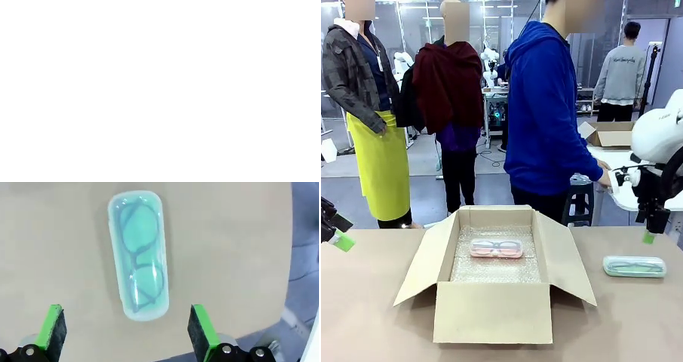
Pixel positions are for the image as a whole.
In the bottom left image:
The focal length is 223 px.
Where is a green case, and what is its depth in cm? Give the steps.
Pixel: (137, 263)
Opposite edges: (133, 190), (143, 321)
Span in pixels = √((143 - 133)² + (321 - 190)²) = 131 px
Physical span ≈ 16.4 cm
Depth = focal length · physical span / span in pixels = 223 · 16.4 / 131 = 27.9 cm
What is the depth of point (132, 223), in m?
0.248
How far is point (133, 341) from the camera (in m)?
0.327
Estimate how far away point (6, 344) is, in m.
0.313
